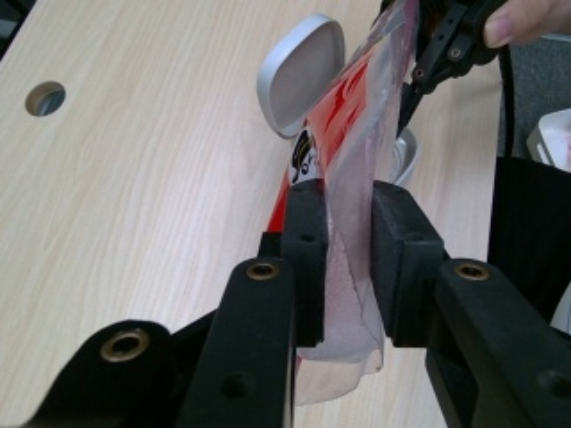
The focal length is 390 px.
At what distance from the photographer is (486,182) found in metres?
0.367

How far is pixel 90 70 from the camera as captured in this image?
19.19 inches

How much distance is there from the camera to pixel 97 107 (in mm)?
466

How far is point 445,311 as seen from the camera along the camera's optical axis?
7.2 cm

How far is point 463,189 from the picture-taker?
0.368 m

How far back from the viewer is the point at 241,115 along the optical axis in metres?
0.435

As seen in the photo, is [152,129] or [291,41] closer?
[291,41]

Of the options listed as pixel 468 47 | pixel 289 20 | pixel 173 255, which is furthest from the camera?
pixel 289 20

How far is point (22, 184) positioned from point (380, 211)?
467mm

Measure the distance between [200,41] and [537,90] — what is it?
1.022 meters

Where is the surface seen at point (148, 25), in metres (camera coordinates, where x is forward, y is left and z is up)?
(0.499, 0.169, 0.236)

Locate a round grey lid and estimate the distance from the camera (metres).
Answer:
(298, 74), 0.259 metres

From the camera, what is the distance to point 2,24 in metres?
1.387

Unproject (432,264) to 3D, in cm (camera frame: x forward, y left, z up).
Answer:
(8.1, -3.2, -1.1)

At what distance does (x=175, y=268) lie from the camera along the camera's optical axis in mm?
386

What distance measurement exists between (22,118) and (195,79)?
0.207 meters

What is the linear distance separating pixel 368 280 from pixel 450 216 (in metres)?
0.286

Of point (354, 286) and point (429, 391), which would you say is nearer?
point (354, 286)
